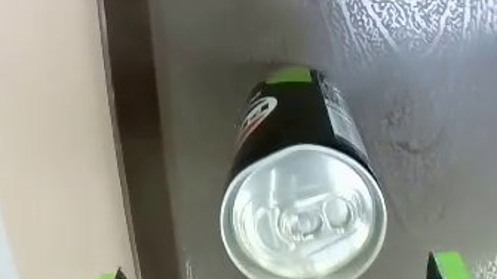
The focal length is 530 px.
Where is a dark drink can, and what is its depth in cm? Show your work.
Pixel: (304, 201)
Edges: (232, 165), (384, 201)
Span in the image = sqrt((384 - 232)^2 + (201 - 165)^2) = 156 px
Actual span ≈ 4.8 cm
Depth = focal length * actual span / span in the image = 530 * 4.8 / 156 = 16.3 cm
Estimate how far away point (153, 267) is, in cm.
28.7
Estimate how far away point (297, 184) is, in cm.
15.9
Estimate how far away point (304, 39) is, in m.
0.26
